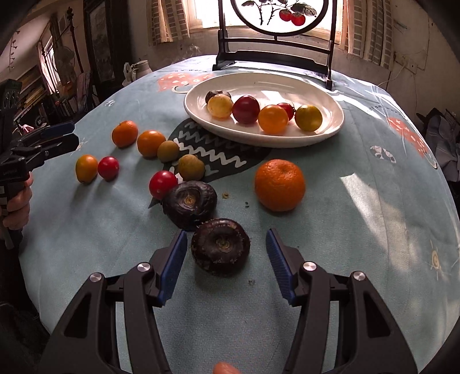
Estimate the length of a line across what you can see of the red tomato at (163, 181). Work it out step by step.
Real size ~ 3.0 cm
Opposite edges: (150, 194), (173, 172)
Size in the image = sqrt((173 - 150)**2 + (194 - 172)**2) = 32 px
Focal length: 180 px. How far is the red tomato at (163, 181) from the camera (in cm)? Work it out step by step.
Depth = focal length * real size / size in the image = 180 * 3.0 / 32 = 16.9 cm
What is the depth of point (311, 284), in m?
0.06
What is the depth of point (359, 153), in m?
0.19
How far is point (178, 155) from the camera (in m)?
0.21
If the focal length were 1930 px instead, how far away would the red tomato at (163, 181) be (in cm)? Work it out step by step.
Depth = focal length * real size / size in the image = 1930 * 3.0 / 32 = 180.9 cm
